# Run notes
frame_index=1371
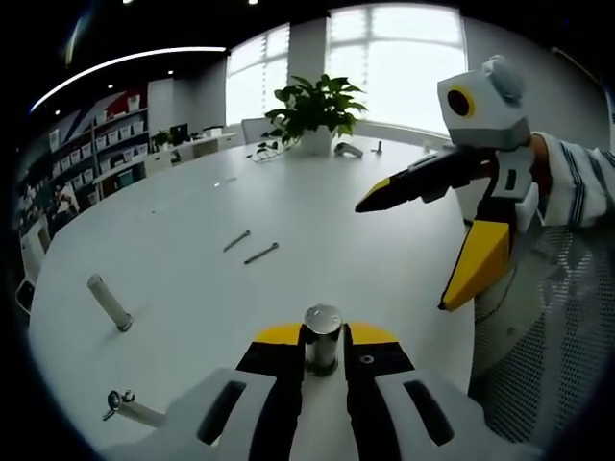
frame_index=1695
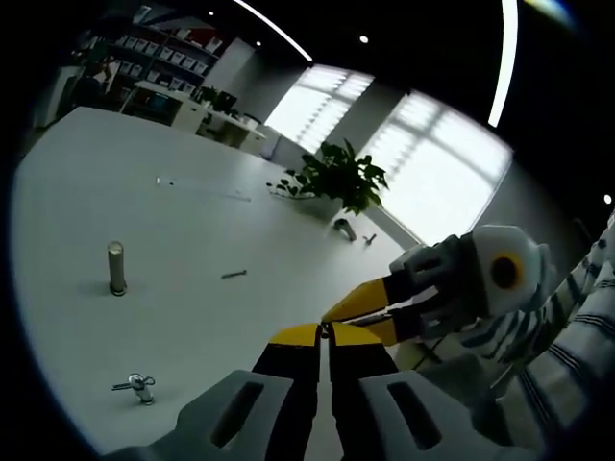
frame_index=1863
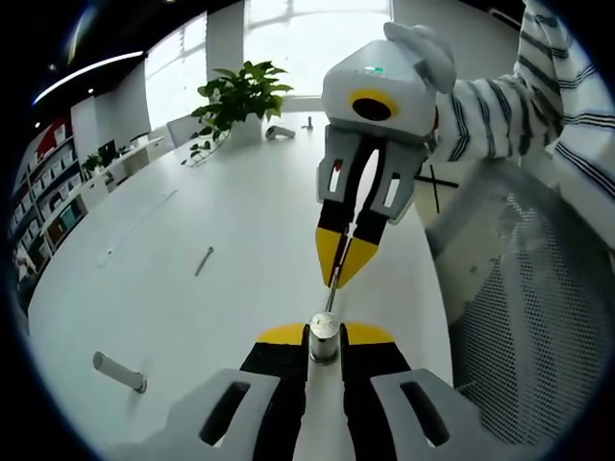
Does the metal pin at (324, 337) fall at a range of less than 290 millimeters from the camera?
yes
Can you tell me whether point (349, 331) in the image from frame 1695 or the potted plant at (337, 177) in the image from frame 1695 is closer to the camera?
Point (349, 331) in the image from frame 1695, by the look of it.
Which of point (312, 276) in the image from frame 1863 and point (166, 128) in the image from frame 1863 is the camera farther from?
Point (166, 128) in the image from frame 1863, it's more distant.
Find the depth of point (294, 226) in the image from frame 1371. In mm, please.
Roughly 303 millimeters.
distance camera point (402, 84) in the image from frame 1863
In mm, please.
I'd say 76 millimeters.
